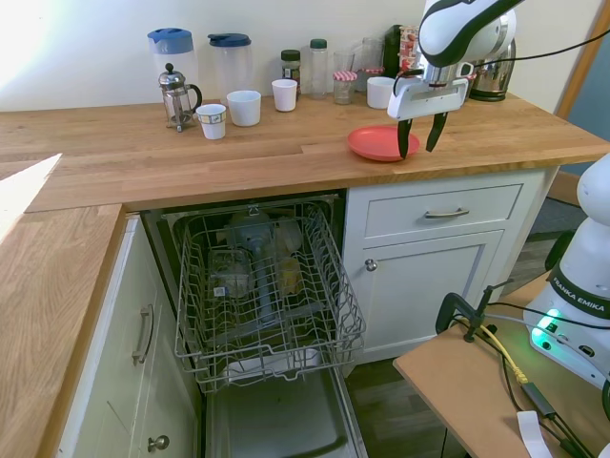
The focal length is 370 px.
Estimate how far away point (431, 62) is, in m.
0.630
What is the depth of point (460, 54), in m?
0.599
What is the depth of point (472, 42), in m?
0.587
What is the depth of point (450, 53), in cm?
59.5
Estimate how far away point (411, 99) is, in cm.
75.9
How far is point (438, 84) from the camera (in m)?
0.758
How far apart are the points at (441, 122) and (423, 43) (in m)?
0.267
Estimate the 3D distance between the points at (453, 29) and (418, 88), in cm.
17.9
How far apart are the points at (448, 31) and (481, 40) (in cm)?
6.8
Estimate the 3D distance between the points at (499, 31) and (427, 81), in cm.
16.0
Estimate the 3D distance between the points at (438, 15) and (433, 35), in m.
0.029
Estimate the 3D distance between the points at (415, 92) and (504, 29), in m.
0.182
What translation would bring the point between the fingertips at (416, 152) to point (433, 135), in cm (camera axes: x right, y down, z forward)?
3.6, -3.9, -0.8
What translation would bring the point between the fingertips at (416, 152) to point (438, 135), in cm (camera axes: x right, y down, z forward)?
4.8, -3.8, -1.2
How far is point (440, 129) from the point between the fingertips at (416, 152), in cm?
7.3
